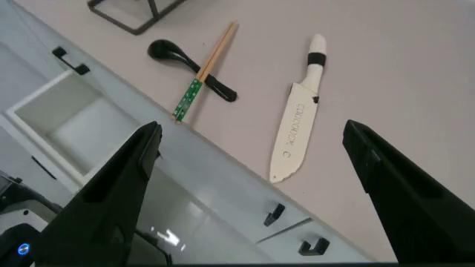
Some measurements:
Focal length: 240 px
**Question:** Of the chopstick located at (182, 107) or the white knife located at (294, 133), which would a right-moving sweep hit last?
(1) the chopstick (2) the white knife
**Answer:** 2

**Question:** If the chopstick located at (182, 107) tows the white knife located at (294, 133) behind it, which way is the pair heading in the image, left or right?
(1) left (2) right
**Answer:** 1

